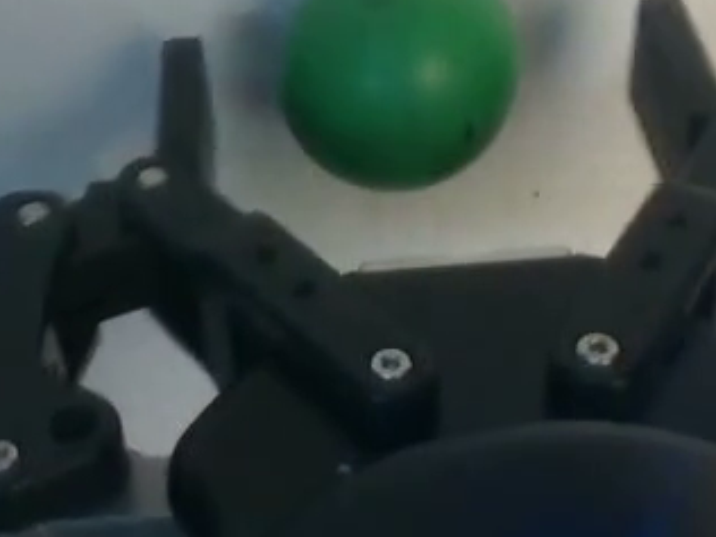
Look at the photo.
camera distance the ball seen at (399, 64) minus the spot at (470, 483) (metres) ... 0.112
camera distance the spot at (157, 517) minus the spot at (429, 510) (metres) ... 0.029
camera distance the spot at (619, 103) minus the spot at (322, 152) (metres) ... 0.044
camera distance the spot at (98, 1) minus the spot at (710, 465) (metres) ... 0.136
spatial distance the spot at (710, 465) to the spot at (322, 152) (metres) ... 0.133
the ball seen at (399, 64) distance from the spot at (157, 517) (metres) ... 0.108
the spot at (619, 103) → the spot at (98, 1) length (metres) ... 0.108
